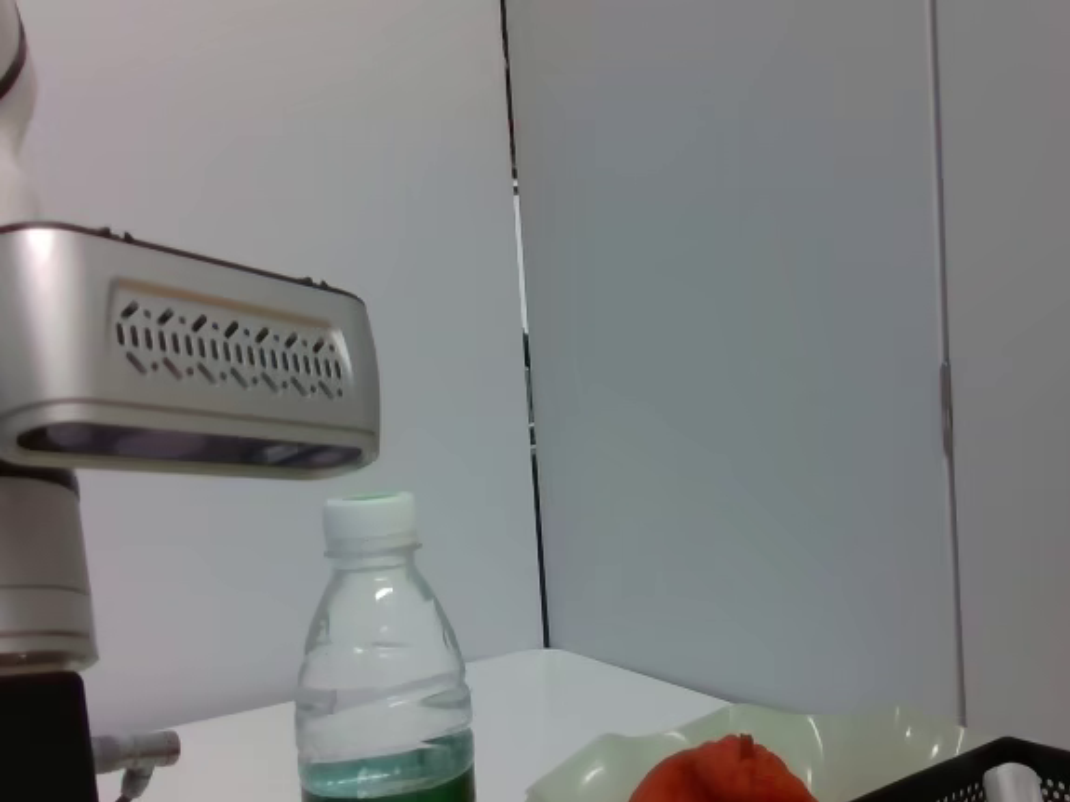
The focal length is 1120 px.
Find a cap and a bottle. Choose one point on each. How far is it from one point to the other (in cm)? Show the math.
Cap: at (382, 520), depth: about 38.0 cm
Bottle: at (382, 717), depth: about 37.5 cm
Offset across the image: about 6.5 cm
Depth offset = 38.0 - 37.5 = 0.5 cm
Straight-line distance = sqrt(offset across the image^2 + depth offset^2) = sqrt(6.5^2 + 0.5^2) = 6.5 cm
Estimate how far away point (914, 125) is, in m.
0.577
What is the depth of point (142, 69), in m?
0.745
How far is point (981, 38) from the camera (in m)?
0.542
